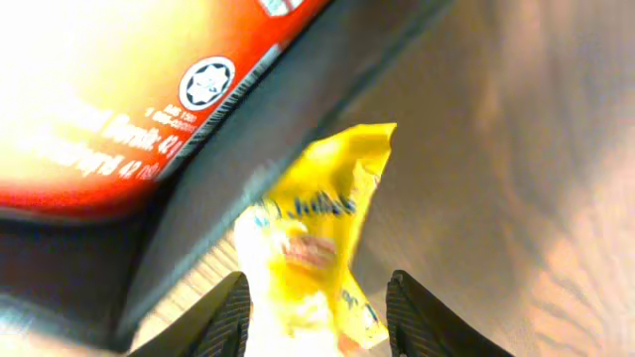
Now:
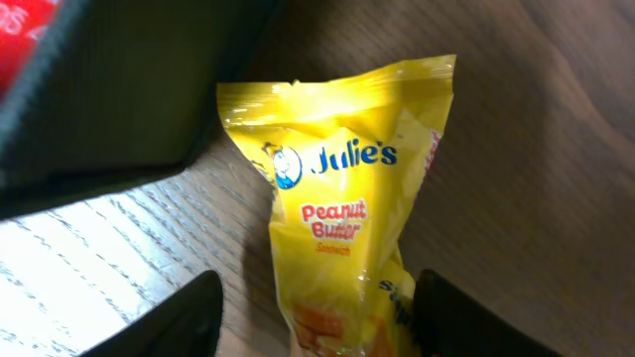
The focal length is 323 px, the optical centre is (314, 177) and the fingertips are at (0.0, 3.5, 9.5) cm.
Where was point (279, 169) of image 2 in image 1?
[259, 214]
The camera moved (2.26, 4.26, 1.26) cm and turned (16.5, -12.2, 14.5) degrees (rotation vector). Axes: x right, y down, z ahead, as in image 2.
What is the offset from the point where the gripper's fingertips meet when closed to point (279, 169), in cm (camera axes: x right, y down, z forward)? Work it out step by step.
Same point in image 1: (259, 214)
Lens distortion: small
Corrected for the turn = (259, 214) rotated by (-16.5, 12.2, -14.5) degrees = (351, 318)
Parallax in y = 318 - 169 = 149 px
Pixels from centre = 318 - 177 = 141 px
Depth = (focal length * move down - pixels from centre * move ahead) / parallax = (323 * 4.26 - 141 * 1.26) / 149 = (1375.98 - 177.66) / 149 = 1198.32 / 149 = 8.0 cm
Right of the camera = (x - centre x) * depth / focal length = (279 - 314) * 8.0 / 323 = -0.9 cm
Down from the camera = (y - centre y) * depth / focal length = (169 - 177) * 8.0 / 323 = -0.2 cm
From the fingertips = (right, down, depth) - fingertips = (-0.9, -0.2, 8.0) - (0.0, 3.5, 9.5) = (-0.9, -3.7, -1.5) cm
If I closed now, would that point be between the fingertips? no
